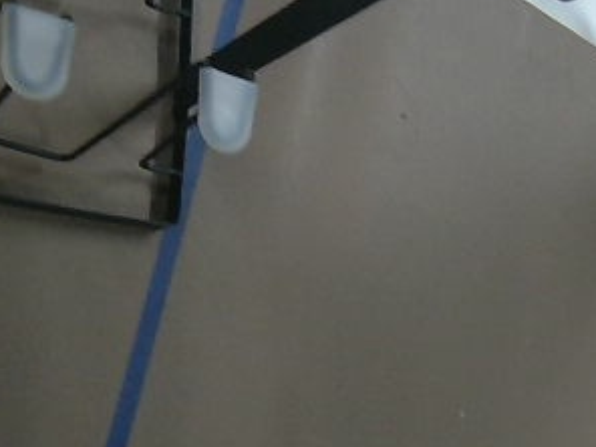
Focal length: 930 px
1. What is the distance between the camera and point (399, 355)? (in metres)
0.517
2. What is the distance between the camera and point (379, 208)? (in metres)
0.522
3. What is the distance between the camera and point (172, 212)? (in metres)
0.448
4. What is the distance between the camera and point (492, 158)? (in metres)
0.574
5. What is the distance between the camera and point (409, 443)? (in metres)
0.512
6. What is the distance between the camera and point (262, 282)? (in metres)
0.475
